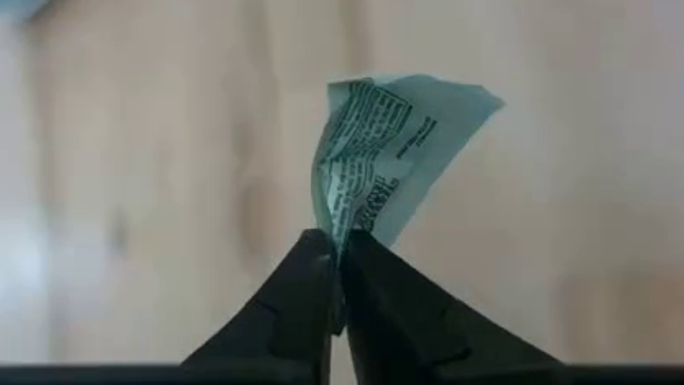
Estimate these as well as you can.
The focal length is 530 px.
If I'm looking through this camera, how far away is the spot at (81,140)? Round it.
9 inches
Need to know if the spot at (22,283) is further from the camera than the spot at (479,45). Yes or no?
yes
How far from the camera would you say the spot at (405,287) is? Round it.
3 inches
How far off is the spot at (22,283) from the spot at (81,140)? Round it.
3 inches
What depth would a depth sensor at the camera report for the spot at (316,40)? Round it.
8 inches
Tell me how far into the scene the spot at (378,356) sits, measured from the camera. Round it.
3 inches
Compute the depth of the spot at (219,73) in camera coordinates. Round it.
9 inches
